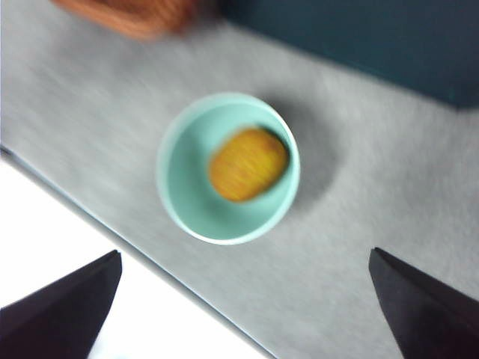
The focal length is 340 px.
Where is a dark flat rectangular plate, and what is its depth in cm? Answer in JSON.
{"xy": [360, 37], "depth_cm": 29.1}
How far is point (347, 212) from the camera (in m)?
0.285
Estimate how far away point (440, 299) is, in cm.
8.5
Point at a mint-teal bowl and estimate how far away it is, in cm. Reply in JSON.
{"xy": [184, 187], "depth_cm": 30.5}
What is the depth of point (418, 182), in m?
0.268
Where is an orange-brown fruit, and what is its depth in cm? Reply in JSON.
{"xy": [248, 164], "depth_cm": 27.3}
